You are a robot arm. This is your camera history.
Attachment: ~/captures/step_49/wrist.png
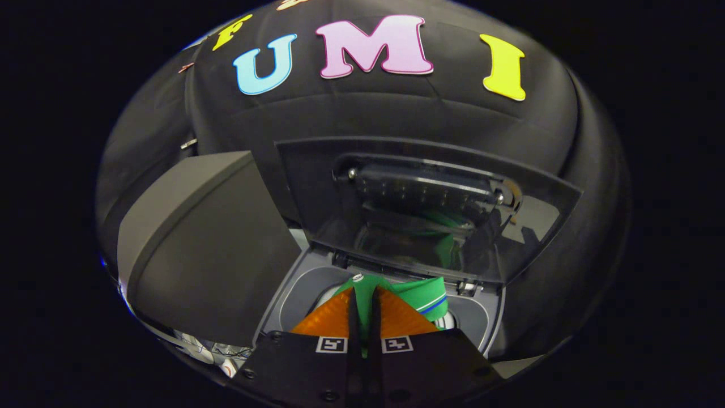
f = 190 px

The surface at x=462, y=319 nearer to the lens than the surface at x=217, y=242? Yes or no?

No

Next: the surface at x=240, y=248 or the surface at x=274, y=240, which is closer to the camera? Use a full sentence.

Comparing the surface at x=240, y=248 and the surface at x=274, y=240, the smaller distance from the camera belongs to the surface at x=240, y=248.

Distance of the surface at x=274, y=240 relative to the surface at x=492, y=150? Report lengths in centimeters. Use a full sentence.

The real-world distance between the surface at x=492, y=150 and the surface at x=274, y=240 is approximately 70.6 centimetres.

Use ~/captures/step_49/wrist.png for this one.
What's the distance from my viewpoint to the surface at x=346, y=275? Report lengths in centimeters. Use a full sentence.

Along the camera's viewing axis, the surface at x=346, y=275 is 28.5 centimetres out.

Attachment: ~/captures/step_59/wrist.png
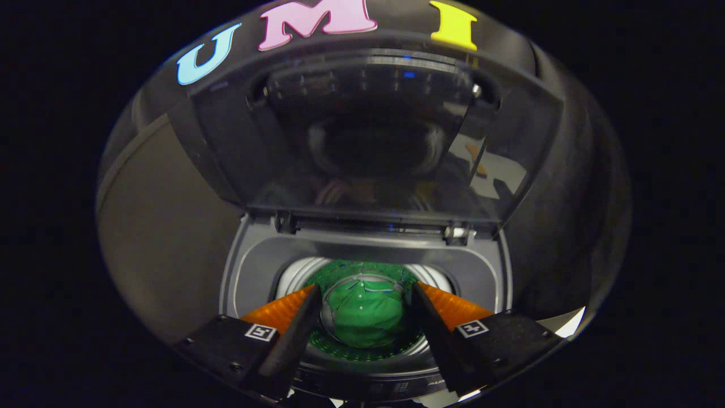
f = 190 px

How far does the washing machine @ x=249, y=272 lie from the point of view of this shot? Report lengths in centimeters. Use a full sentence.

The distance from the camera to the washing machine @ x=249, y=272 is 19.0 centimetres.

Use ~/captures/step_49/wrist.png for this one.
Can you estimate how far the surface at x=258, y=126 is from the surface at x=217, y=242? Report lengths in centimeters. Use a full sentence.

The segment joining the surface at x=217, y=242 and the surface at x=258, y=126 has a length of 68.5 centimetres.

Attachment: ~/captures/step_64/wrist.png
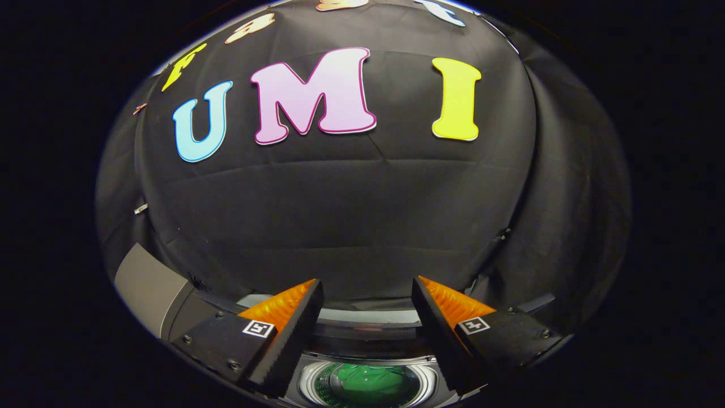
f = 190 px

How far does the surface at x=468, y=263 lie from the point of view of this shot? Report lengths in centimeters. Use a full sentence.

The surface at x=468, y=263 sits 78.2 centimetres from the camera.

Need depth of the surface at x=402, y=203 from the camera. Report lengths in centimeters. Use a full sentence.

The camera is separated from the surface at x=402, y=203 by 57.5 centimetres.

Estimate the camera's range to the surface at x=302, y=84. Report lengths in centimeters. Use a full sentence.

Measured from the camera, the surface at x=302, y=84 is 35.5 centimetres away.

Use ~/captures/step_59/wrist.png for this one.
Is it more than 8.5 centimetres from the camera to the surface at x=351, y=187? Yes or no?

Yes

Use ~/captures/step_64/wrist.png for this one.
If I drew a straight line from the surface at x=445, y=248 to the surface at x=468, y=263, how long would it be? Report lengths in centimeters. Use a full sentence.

The surface at x=445, y=248 and the surface at x=468, y=263 sit about 22.9 centimetres from each other.

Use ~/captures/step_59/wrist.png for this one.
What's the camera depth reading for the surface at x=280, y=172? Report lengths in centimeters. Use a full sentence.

The range from the camera to the surface at x=280, y=172 is 16.1 centimetres.

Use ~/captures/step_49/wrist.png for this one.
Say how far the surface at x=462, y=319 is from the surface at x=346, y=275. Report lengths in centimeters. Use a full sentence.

A straight line from the surface at x=462, y=319 to the surface at x=346, y=275 would be 22.7 centimetres long.

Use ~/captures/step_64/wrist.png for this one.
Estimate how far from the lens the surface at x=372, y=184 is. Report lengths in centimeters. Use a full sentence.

From the lens, the surface at x=372, y=184 is about 53.6 centimetres away.

